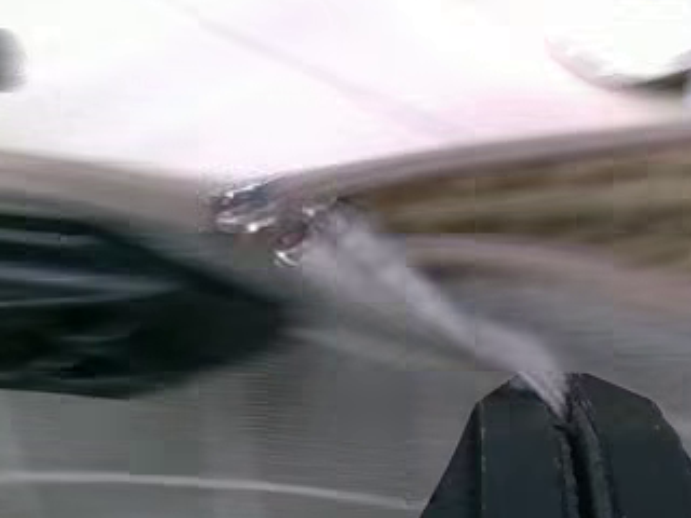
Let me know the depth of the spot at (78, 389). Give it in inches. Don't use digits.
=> four inches
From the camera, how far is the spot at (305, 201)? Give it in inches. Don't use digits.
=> four inches
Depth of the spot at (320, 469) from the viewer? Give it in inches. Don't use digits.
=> five inches
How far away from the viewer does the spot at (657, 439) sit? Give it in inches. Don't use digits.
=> three inches
